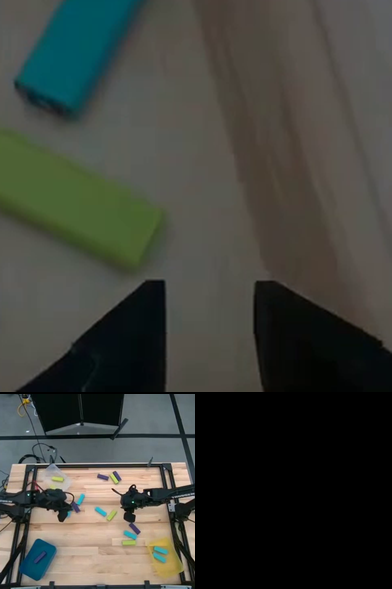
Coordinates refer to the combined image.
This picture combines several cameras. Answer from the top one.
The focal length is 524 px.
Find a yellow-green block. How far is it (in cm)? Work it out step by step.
Position in the image: (55, 194)
Opposite edges: (35, 225), (68, 159)
Size in the image = √((68 - 35)² + (225 - 159)²) = 74 px
Actual size ≈ 2.5 cm
Distance from the camera = focal length × actual size / size in the image = 524 × 2.5 / 74 = 17.7 cm
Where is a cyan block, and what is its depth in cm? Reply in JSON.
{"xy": [87, 21], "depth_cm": 19.5}
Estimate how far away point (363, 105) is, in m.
0.207
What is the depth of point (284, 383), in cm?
8.6
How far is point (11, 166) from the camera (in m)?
0.179
